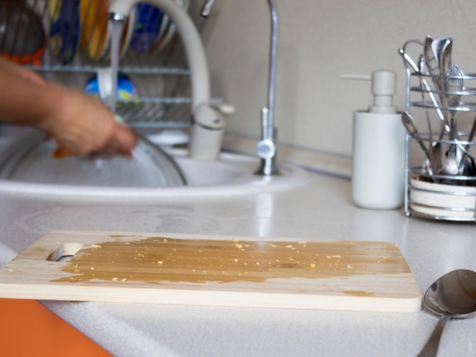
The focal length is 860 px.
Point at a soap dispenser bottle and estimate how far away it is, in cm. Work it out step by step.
Pixel: (379, 148)
Endpoints: (376, 208), (383, 70)
Size in pixels = sqrt((383 - 376)^2 + (208 - 70)^2) = 138 px
Physical size: about 16.1 cm
Depth = focal length * physical size / size in pixels = 860 * 16.1 / 138 = 100.3 cm
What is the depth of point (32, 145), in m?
1.301
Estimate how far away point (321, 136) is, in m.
1.305
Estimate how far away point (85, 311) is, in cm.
70.4
